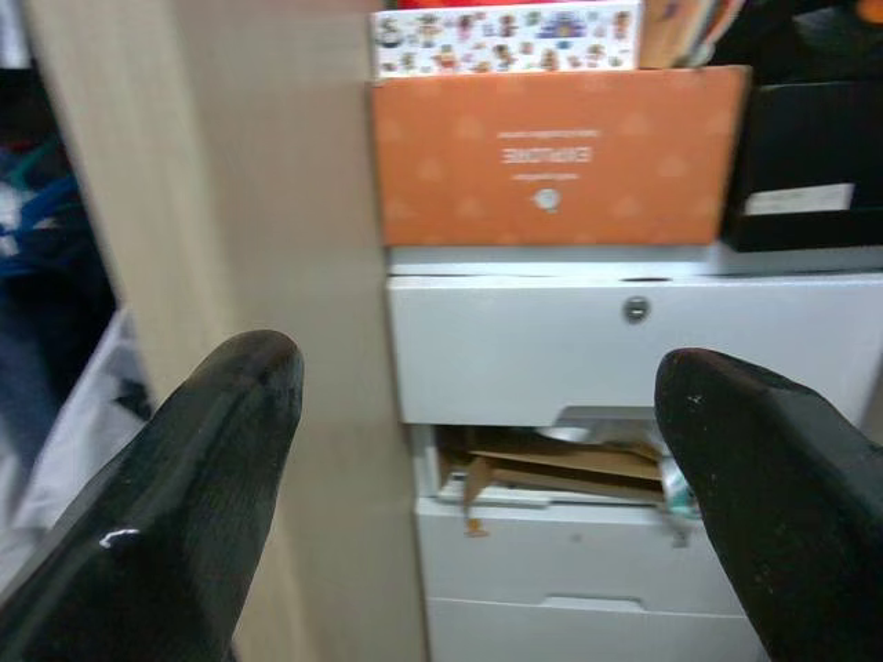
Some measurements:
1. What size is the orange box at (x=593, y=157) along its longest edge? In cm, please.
Around 26.4 centimetres long.
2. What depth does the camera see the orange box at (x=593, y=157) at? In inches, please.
Somewhere near 16.4 inches.
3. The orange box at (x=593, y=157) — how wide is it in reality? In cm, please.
Best guess: 12.5 centimetres.
